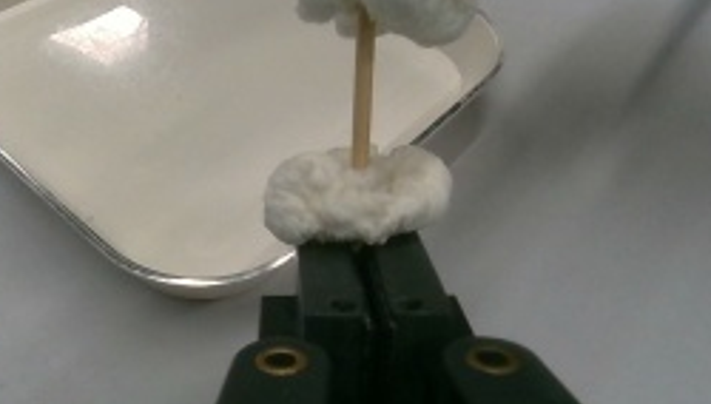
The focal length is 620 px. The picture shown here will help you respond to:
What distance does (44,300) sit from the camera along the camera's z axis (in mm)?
141

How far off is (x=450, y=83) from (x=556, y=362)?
3.98 inches

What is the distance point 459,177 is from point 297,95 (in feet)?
0.188

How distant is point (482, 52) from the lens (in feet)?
0.702

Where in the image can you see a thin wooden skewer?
[365, 55]

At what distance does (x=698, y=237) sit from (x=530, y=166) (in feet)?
0.171

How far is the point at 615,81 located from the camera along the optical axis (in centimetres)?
23.9

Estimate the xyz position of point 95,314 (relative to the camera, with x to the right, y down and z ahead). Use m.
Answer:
(-0.062, 0.027, 0.141)

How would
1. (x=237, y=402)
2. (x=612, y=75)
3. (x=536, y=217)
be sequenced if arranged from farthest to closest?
(x=612, y=75)
(x=536, y=217)
(x=237, y=402)

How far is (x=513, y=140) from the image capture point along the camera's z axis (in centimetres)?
20.8

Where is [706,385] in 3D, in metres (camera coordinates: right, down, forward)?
(0.087, 0.046, 0.162)

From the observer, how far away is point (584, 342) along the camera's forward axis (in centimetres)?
16.3

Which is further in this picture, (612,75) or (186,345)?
(612,75)

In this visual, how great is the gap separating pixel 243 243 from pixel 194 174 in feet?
0.089

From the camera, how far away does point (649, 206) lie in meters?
0.199

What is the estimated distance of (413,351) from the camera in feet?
0.253

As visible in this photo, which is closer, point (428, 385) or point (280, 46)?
point (428, 385)

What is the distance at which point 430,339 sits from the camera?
0.255 ft

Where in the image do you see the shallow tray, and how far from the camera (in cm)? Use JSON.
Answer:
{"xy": [38, 66], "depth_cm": 18.8}
